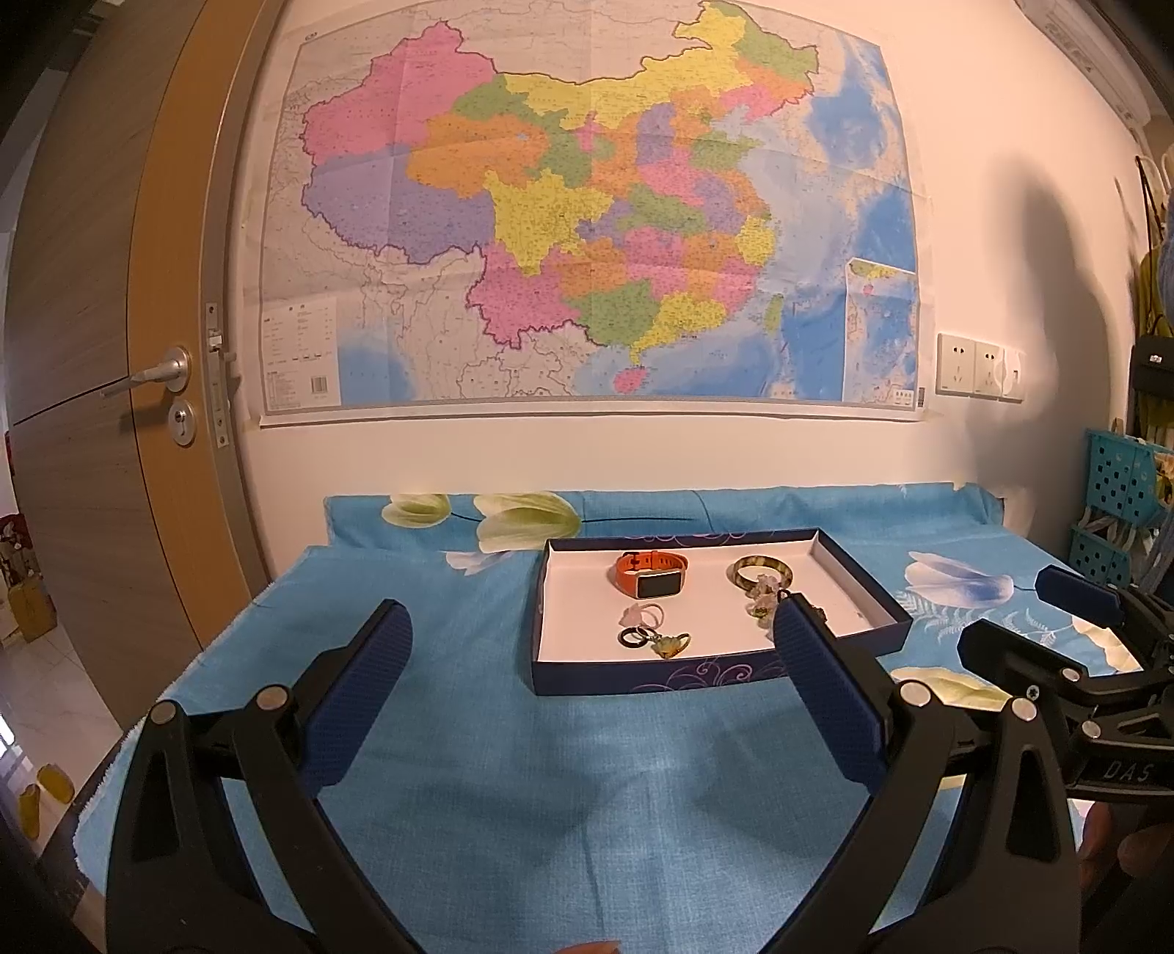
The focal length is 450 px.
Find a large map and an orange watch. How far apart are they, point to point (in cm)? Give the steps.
Large map: pixel (515, 200), depth ≈ 44.0 cm
Orange watch: pixel (650, 574), depth ≈ 38.7 cm
Gap in the image plane ≈ 42.0 cm
Depth gap = 44.0 - 38.7 = 5.3 cm
Straight-line distance = sqrt(gap in the image plane^2 + depth gap^2) = sqrt(42.0^2 + 5.3^2) = 42.3 cm
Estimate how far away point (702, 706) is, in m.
0.27
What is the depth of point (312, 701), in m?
0.06
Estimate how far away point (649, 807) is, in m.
0.19
